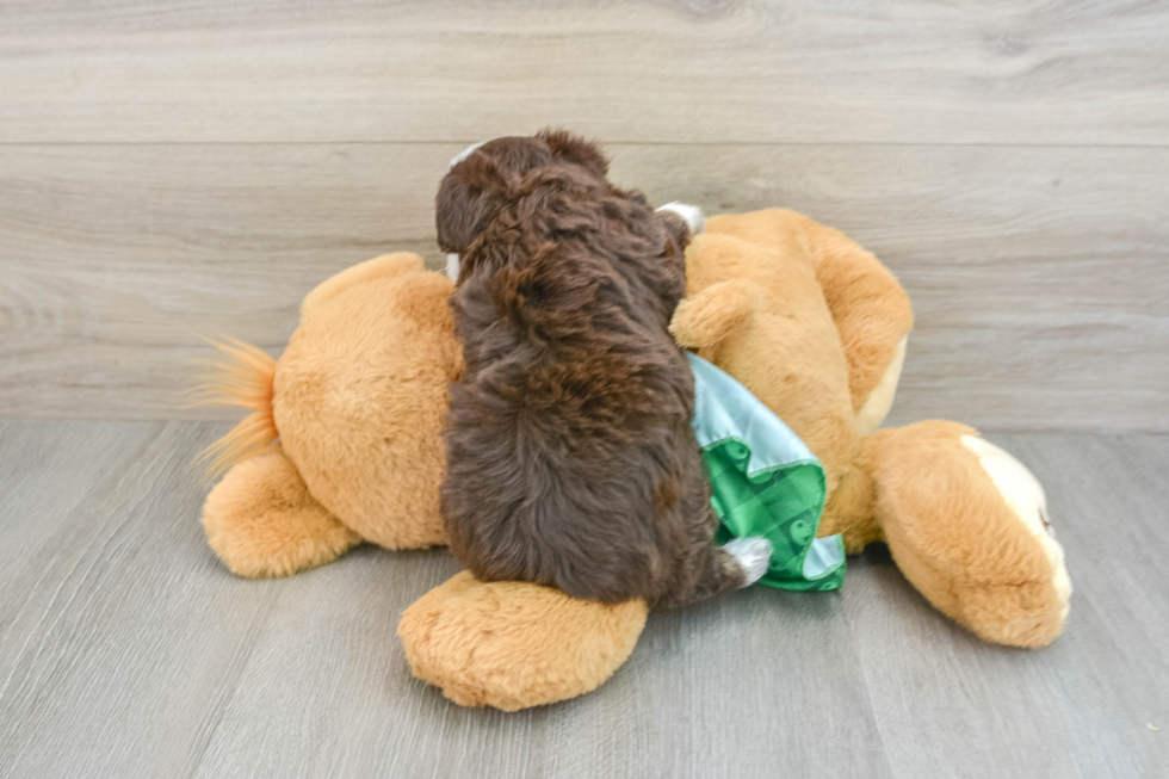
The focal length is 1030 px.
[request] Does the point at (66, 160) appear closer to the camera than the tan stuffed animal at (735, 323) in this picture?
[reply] no
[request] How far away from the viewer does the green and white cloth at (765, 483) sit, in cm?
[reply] It's 57.1 cm away.
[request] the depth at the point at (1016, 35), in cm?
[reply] Roughly 63.7 cm from the viewpoint.
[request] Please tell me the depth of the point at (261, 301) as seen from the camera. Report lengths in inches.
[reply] About 29.2 in from the camera.
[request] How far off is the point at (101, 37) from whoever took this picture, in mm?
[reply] The depth is 669 mm.
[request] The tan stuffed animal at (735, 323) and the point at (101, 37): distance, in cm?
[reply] Looks like 45.3 cm.
